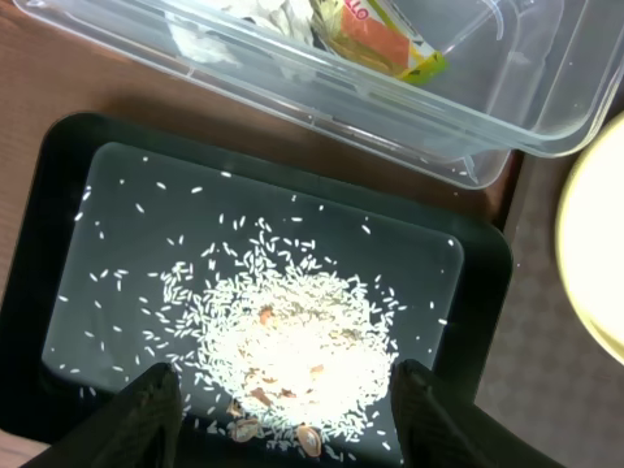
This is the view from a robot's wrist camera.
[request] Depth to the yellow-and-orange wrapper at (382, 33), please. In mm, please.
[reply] ~253 mm
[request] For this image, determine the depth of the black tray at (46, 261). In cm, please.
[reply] ~24.9 cm
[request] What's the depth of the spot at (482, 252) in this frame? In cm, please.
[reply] ~26.3 cm
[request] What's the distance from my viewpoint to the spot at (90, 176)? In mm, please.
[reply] ~258 mm
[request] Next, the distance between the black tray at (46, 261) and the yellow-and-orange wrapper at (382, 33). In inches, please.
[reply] ~9.8 in
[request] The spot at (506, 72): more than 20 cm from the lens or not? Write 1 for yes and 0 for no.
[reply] 1
